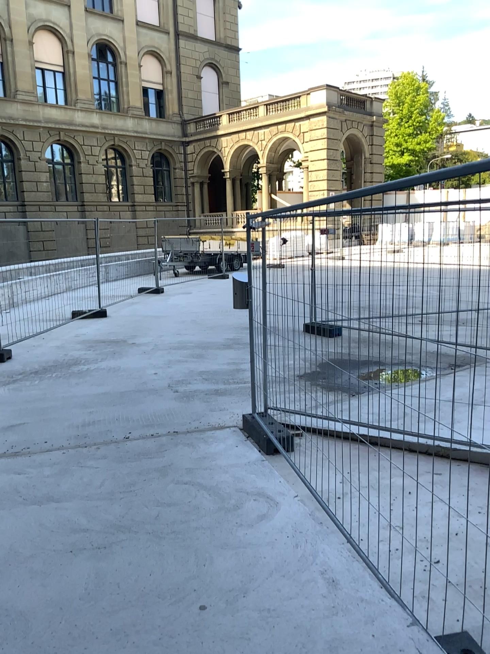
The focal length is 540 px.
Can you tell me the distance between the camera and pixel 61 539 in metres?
2.88

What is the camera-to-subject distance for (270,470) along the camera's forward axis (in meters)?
3.88

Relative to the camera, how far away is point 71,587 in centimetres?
239

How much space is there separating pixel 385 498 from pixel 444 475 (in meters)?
0.50

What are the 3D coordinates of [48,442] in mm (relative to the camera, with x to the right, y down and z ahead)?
(-1674, 1045, 4652)

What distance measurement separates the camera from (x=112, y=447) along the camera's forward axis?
446 centimetres

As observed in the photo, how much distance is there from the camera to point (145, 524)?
119 inches

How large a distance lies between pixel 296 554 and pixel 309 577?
21 centimetres

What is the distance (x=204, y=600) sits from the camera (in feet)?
7.38

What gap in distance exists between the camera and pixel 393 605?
223 cm

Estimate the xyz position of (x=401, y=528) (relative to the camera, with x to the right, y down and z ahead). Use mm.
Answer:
(926, 1233, 3207)

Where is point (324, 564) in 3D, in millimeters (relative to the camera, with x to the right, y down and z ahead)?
(370, 1127, 2504)

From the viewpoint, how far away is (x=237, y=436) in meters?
4.72

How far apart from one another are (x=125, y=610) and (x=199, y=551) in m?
0.53

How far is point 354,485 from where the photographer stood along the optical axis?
3.78 m
